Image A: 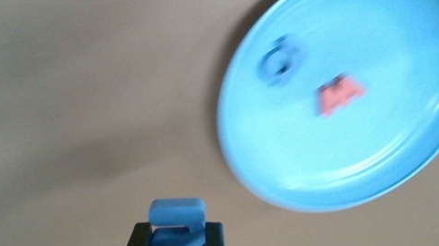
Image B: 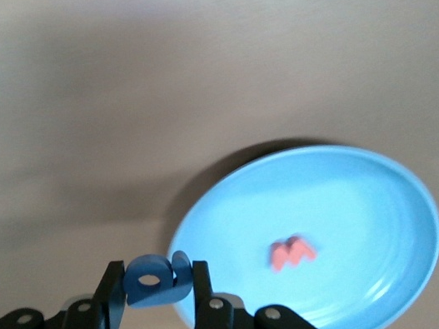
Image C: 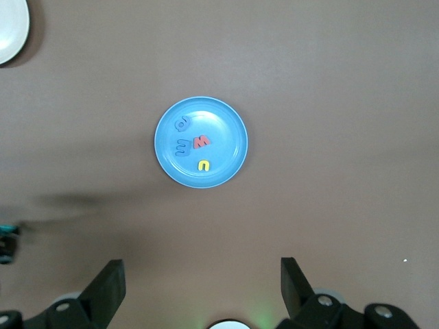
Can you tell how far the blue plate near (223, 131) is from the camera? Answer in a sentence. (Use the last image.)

The blue plate near (223, 131) appears at a camera distance of 57.8 cm.

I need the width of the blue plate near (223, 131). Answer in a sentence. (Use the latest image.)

The blue plate near (223, 131) is roughly 19.8 cm across.

